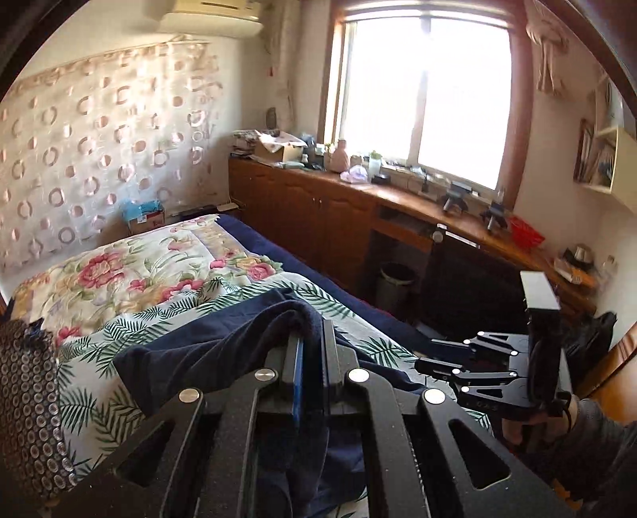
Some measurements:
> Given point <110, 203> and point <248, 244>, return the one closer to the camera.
point <248, 244>
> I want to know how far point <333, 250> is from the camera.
about 1.55 metres
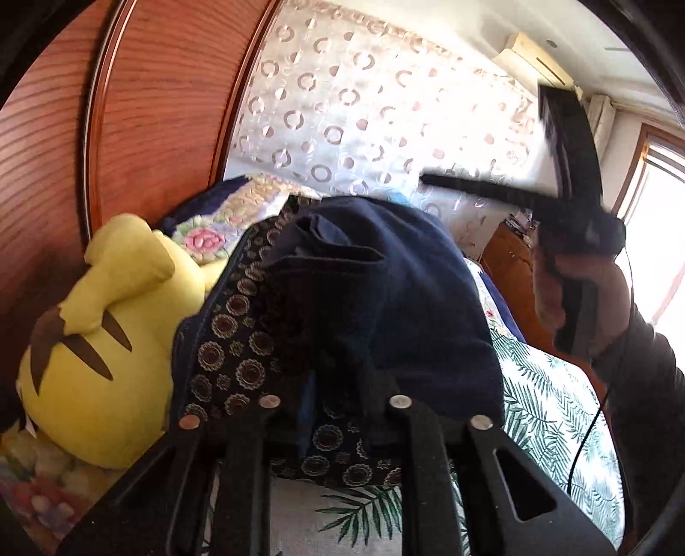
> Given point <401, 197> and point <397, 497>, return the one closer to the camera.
point <397, 497>
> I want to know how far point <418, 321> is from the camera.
about 0.13 metres
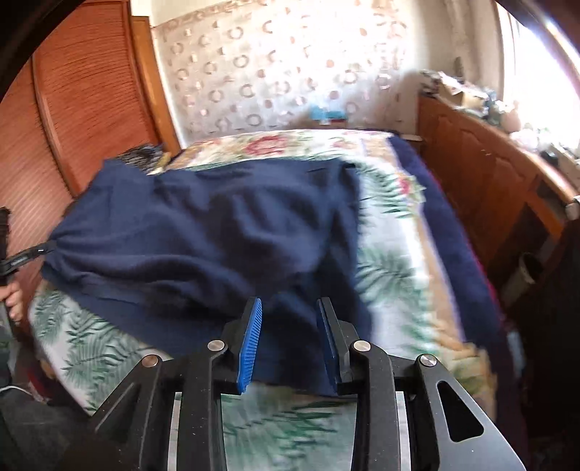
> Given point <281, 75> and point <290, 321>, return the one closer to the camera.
point <290, 321>
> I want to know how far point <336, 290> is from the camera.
about 0.19 metres
